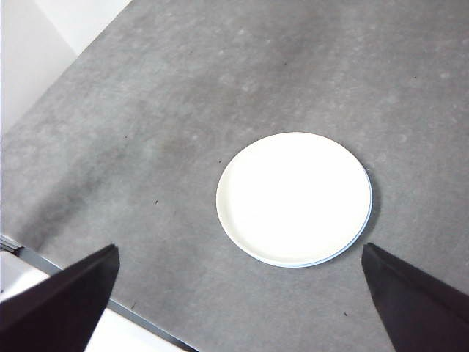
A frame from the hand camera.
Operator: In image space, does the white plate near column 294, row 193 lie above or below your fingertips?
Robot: above
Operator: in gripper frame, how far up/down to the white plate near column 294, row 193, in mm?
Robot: 121 down
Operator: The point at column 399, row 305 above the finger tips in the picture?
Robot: no
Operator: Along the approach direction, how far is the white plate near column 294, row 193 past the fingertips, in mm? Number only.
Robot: 319
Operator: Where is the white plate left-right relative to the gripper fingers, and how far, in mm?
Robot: 76 right
